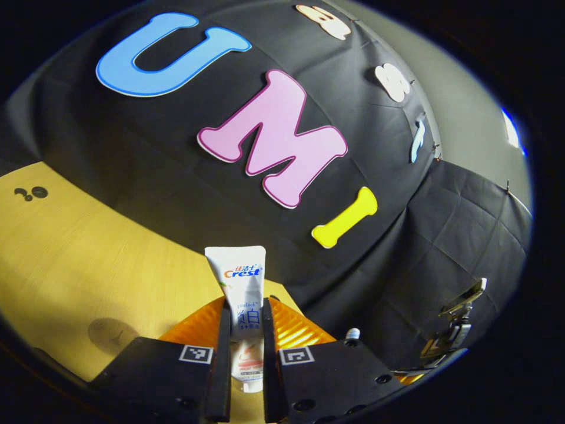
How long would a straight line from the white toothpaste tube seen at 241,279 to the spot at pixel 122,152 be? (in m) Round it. 0.45 m.
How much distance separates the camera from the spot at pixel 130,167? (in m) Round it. 0.33 m.
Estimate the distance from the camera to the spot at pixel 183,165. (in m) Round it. 0.39 m.
